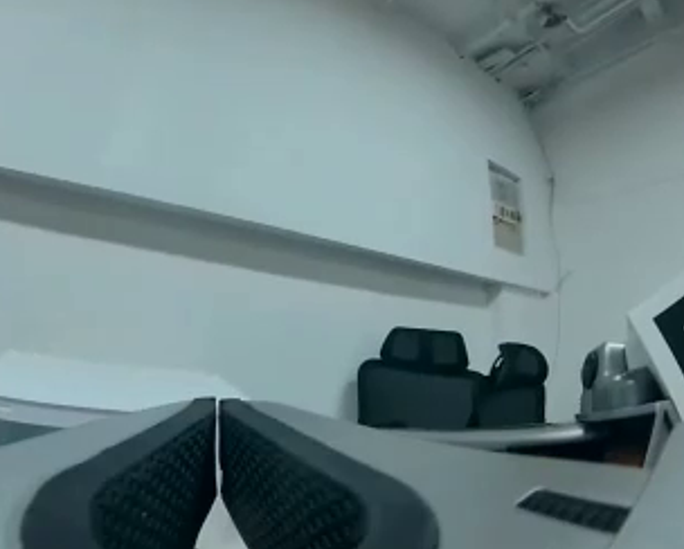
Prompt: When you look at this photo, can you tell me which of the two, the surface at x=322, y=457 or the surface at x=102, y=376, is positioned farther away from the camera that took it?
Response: The surface at x=102, y=376

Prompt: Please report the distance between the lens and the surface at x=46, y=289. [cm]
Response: Around 81.7 cm

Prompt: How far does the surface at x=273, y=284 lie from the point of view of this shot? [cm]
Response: Around 133.2 cm

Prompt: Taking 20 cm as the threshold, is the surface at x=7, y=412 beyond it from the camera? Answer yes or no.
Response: Yes

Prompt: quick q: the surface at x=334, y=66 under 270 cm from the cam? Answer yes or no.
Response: Yes

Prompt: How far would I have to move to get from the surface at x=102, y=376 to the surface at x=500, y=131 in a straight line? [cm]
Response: Around 275.6 cm

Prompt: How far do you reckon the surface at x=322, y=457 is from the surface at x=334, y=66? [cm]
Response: Around 172.0 cm

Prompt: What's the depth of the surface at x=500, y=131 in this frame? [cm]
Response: Around 240.3 cm

